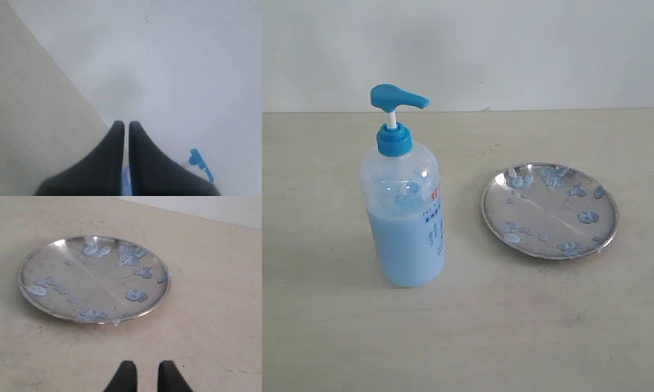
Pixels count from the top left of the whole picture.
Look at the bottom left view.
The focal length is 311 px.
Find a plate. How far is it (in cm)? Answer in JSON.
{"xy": [87, 281], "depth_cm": 43.7}
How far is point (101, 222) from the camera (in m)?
0.587
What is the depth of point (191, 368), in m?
0.335
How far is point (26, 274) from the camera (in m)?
0.413
